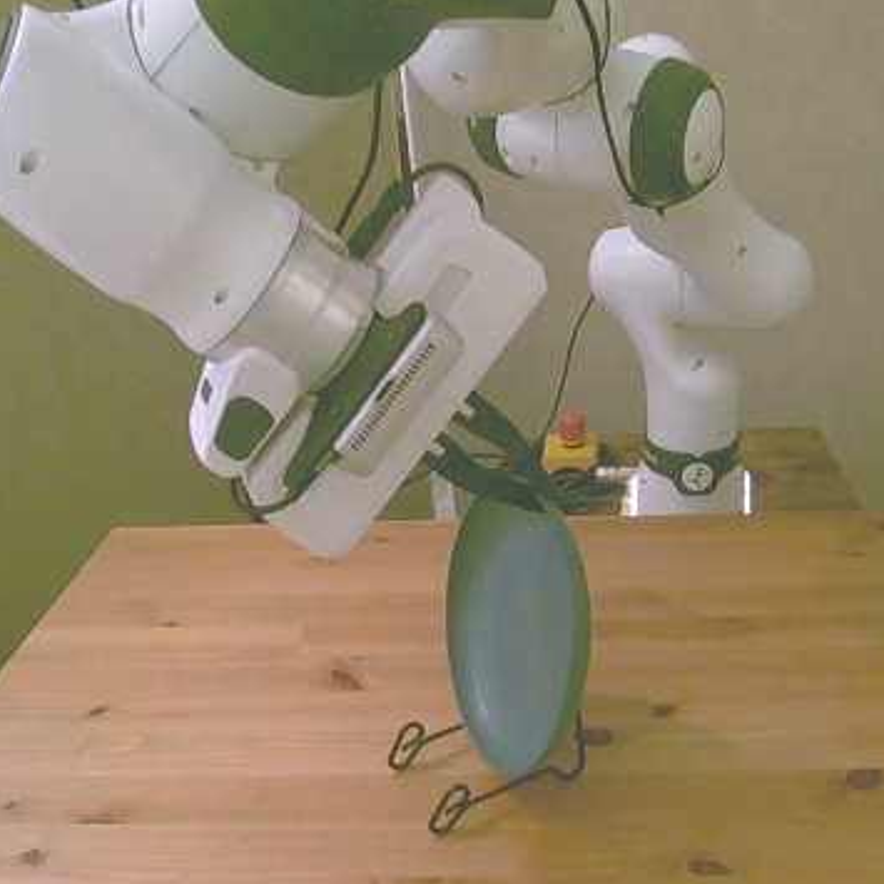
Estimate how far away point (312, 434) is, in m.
0.509
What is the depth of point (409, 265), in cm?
48.7
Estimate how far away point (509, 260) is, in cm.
50.5
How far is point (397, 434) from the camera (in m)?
0.528
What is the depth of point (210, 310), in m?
0.441
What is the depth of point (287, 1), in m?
0.387
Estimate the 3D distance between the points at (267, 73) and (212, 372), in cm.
14.7
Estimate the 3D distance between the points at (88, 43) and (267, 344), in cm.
13.5
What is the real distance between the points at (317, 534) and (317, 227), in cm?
16.0
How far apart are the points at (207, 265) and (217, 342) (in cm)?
3.7
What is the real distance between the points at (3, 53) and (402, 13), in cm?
15.7
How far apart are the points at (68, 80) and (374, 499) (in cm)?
23.6
